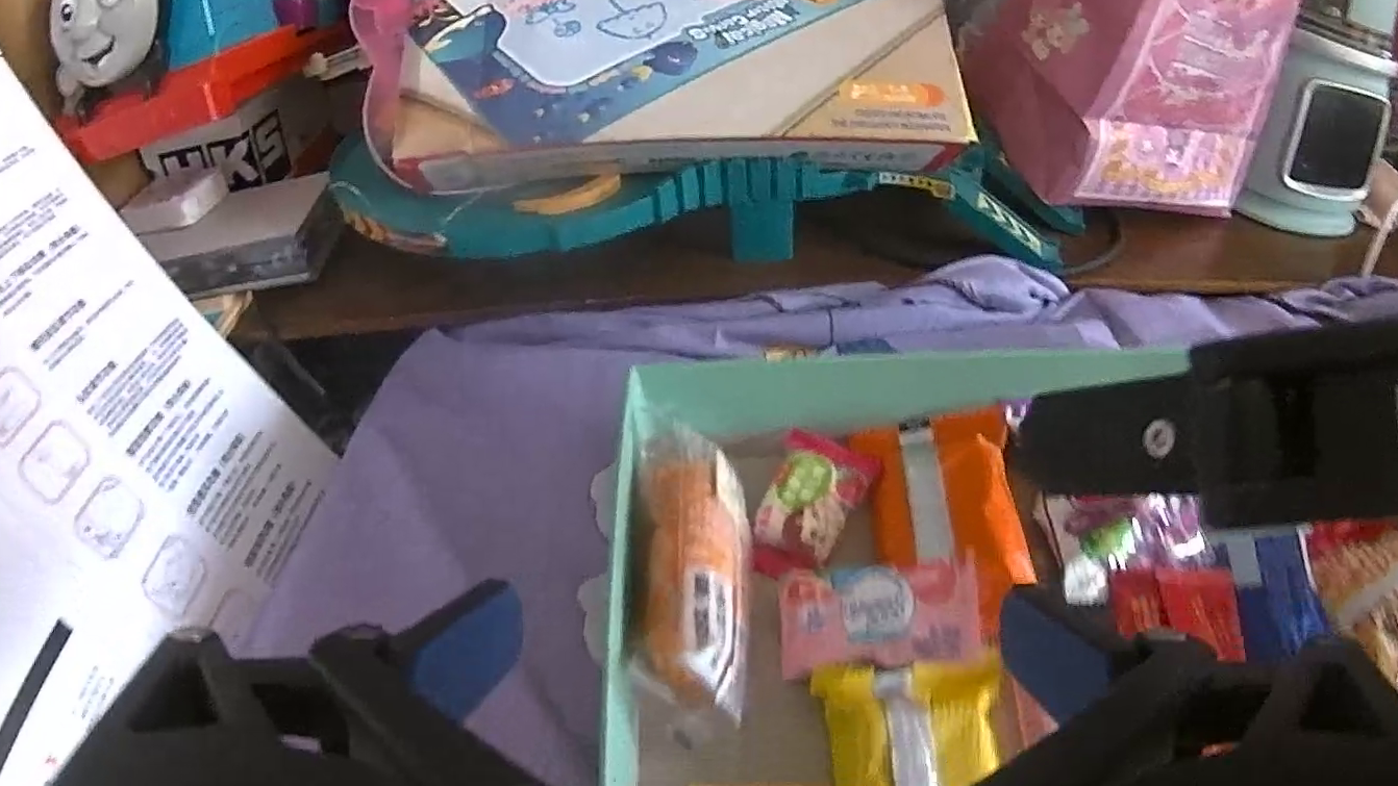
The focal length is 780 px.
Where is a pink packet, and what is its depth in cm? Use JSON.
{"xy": [882, 606], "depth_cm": 25.7}
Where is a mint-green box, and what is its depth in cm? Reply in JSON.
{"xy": [644, 398], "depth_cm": 32.0}
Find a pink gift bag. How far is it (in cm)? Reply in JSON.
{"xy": [1156, 25], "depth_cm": 36.5}
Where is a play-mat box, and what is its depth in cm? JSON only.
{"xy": [674, 16], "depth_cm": 37.8}
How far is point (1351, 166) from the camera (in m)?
0.487
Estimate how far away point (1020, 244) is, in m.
0.440
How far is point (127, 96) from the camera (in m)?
0.321
